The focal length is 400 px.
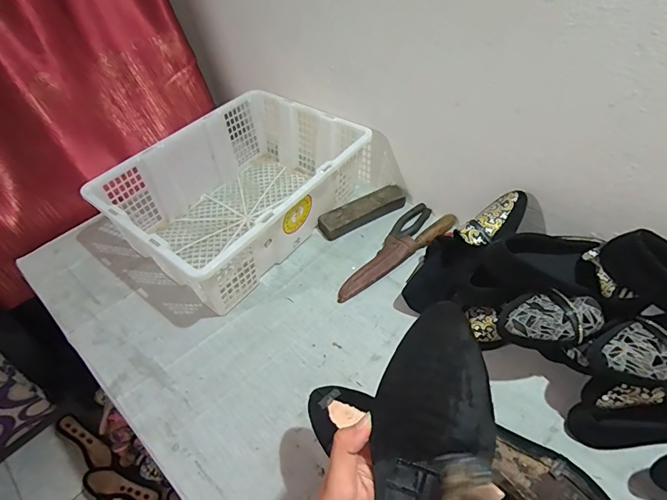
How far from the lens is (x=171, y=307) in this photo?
73.0 cm

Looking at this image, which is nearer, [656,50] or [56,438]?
[656,50]

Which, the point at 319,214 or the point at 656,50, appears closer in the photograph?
the point at 656,50

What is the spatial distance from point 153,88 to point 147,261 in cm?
47.2

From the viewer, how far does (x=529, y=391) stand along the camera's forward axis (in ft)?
2.04

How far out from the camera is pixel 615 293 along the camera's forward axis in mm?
563

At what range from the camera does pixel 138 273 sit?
2.565ft

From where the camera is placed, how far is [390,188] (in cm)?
91.0

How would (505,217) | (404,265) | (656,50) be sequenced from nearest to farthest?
1. (656,50)
2. (505,217)
3. (404,265)

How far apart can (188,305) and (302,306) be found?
0.21 meters

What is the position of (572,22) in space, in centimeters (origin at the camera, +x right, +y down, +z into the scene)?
(29.3, -28.1, 51.6)

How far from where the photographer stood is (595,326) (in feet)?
1.78

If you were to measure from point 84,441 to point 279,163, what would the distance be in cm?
105.3

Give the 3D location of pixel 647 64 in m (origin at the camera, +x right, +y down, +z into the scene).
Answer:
(0.366, -0.217, 0.496)

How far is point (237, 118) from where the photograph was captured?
3.099ft

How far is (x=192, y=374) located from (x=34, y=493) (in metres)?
1.03

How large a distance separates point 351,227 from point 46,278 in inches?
24.77

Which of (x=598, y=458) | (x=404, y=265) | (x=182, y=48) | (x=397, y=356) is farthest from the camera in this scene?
(x=182, y=48)

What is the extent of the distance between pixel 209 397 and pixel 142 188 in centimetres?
45.3

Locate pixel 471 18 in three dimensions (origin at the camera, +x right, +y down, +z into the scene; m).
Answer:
(0.196, -0.331, 0.590)

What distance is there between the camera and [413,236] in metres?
0.84

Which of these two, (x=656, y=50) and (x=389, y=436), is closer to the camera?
(x=389, y=436)

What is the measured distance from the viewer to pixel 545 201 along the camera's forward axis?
0.69 m
